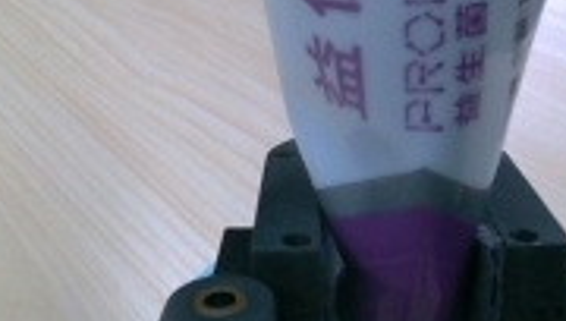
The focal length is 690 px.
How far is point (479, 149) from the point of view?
7.1cm

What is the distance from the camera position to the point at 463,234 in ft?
0.258

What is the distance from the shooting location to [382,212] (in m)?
0.076

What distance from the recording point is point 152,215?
0.933 ft

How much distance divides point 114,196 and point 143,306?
6.1cm

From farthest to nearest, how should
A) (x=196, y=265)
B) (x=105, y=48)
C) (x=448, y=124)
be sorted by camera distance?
(x=105, y=48), (x=196, y=265), (x=448, y=124)

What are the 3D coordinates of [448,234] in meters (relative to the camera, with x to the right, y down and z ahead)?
(0.019, 0.008, 0.077)

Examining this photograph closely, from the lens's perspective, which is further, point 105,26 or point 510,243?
point 105,26

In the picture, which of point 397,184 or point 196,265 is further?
point 196,265

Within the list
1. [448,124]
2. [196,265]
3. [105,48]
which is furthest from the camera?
[105,48]

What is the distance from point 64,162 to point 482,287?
0.867 feet

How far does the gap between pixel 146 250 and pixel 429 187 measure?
212 mm

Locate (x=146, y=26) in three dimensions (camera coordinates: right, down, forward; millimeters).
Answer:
(-78, -77, 396)

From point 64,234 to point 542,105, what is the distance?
0.716 ft

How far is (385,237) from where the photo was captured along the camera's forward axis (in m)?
0.078

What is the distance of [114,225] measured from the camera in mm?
283

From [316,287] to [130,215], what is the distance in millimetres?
219

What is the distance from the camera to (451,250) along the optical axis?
0.258 feet

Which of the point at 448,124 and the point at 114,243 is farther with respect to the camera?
the point at 114,243

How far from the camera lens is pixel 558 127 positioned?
0.300m

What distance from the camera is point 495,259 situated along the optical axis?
0.253ft

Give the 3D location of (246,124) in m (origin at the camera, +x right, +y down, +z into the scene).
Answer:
(-0.016, -0.017, 0.322)
